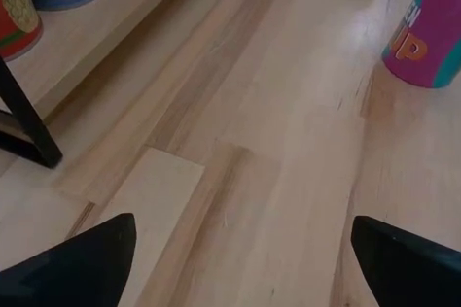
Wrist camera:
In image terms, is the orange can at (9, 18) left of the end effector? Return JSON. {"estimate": true}
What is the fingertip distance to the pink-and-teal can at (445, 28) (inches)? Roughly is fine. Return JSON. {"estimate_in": 9}
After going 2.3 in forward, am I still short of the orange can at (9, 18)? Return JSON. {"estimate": true}
